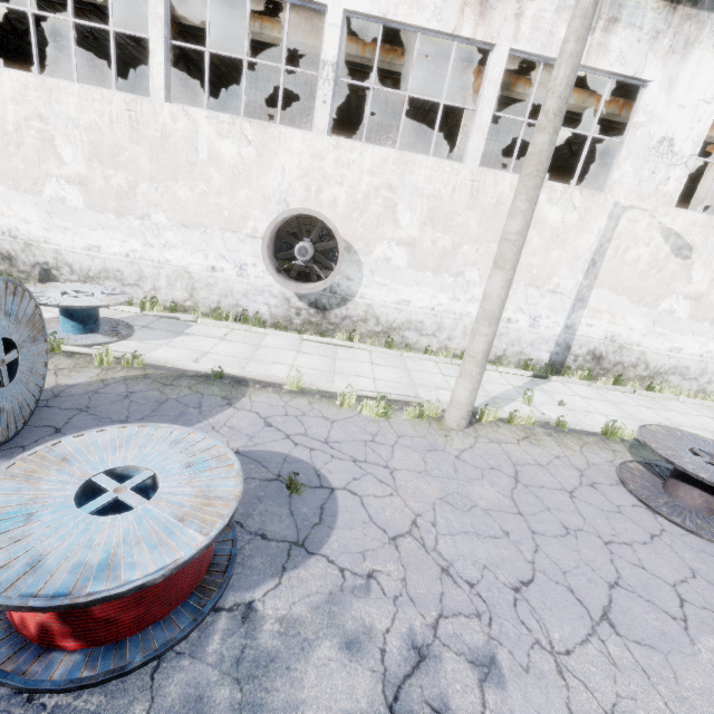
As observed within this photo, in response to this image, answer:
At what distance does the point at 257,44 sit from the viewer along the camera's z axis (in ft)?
52.7

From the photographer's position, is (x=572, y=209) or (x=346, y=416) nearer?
(x=346, y=416)

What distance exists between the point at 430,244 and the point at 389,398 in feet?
16.5

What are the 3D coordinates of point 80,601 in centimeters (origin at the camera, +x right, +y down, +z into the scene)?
(-174, 155, 225)

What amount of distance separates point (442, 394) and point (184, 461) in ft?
20.4

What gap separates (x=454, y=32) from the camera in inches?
336

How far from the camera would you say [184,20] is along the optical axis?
10859 millimetres

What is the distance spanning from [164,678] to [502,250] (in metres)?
6.63

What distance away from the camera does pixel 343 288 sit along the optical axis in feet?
34.9

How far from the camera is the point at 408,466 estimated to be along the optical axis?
5.66 meters

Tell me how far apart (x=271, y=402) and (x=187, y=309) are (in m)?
5.77

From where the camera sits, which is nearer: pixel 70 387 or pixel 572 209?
pixel 70 387

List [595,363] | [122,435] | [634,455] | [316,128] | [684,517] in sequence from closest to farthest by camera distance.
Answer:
[122,435] < [684,517] < [634,455] < [316,128] < [595,363]

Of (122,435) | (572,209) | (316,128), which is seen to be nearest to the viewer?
(122,435)

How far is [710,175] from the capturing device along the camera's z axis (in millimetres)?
12547

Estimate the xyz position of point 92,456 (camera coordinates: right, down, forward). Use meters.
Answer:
(-2.56, 0.97, 3.46)

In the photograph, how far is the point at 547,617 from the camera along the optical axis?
3.68 metres

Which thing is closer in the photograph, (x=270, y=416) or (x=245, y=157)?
(x=270, y=416)

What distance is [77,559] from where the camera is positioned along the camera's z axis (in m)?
2.50

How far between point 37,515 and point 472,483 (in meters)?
5.15

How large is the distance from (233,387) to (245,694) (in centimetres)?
504

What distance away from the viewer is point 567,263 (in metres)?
10.5

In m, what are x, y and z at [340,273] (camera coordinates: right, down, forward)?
(-0.48, -2.44, 10.48)
